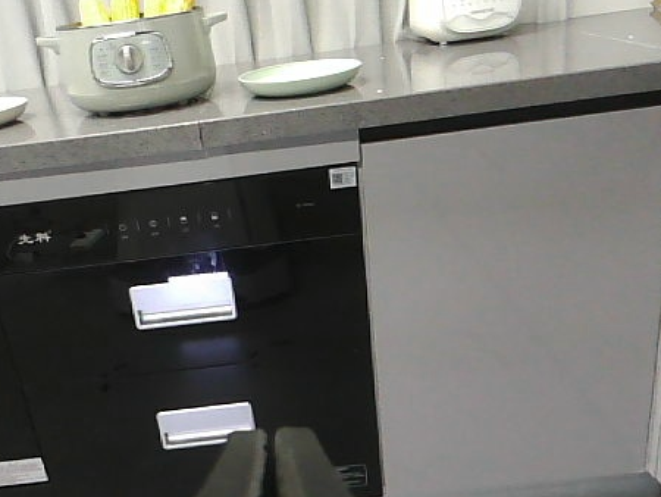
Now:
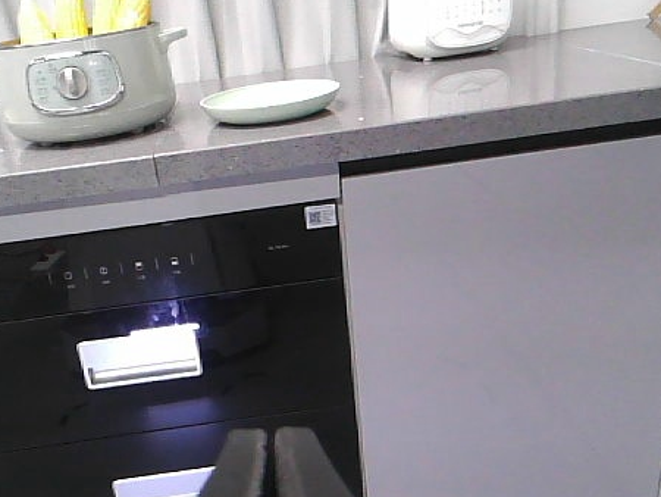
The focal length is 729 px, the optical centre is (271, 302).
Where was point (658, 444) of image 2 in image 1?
[648, 393]
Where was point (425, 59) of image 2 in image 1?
[441, 43]
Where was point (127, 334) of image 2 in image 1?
[170, 280]
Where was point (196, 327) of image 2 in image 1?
[228, 275]
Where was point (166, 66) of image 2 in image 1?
[209, 46]
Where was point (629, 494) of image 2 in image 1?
[621, 439]
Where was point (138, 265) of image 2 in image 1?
[183, 219]
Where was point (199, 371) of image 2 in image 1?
[233, 315]
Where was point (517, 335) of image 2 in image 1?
[518, 288]
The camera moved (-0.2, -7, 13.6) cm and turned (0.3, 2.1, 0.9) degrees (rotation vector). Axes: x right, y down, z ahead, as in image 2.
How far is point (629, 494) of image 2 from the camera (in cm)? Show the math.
Same point in image 1: (621, 439)
Lens distortion: small
Corrected for the turn = (621, 439) rotated by (-0.3, -2.1, -0.9) degrees = (591, 435)
Shift in y = 435 − 494 = -59 px
Pixels from centre = 435 − 302 = 133 px
Depth = (focal length × move down − pixels from centre × move ahead) ÷ shift = (729 × (-7) − 133 × 13.6) ÷ (-59) = (-5103 − 1808.8) ÷ (-59) = -6911.8 ÷ (-59) = 117.1 cm
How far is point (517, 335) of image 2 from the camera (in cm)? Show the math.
Same point in image 1: (518, 288)
Lens distortion: small
Corrected for the turn = (518, 288) rotated by (-0.3, -2.1, -0.9) degrees = (488, 288)
Shift in y = 288 − 335 = -47 px
Pixels from centre = 288 − 302 = -14 px
Depth = (focal length × move down − pixels from centre × move ahead) ÷ shift = (729 × (-7) − (-14) × 13.6) ÷ (-47) = (-5103 − (-190.4)) ÷ (-47) = -4912.6 ÷ (-47) = 104.5 cm
